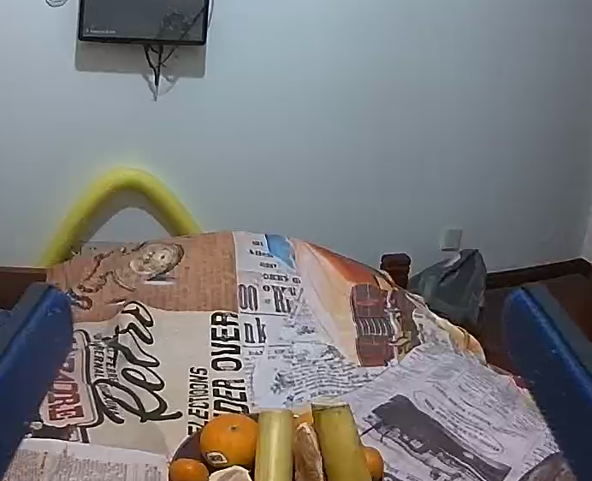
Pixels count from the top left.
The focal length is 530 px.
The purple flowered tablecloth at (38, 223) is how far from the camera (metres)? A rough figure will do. This photo doesn't show any purple flowered tablecloth.
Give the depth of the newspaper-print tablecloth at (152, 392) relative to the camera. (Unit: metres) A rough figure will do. 0.6 m
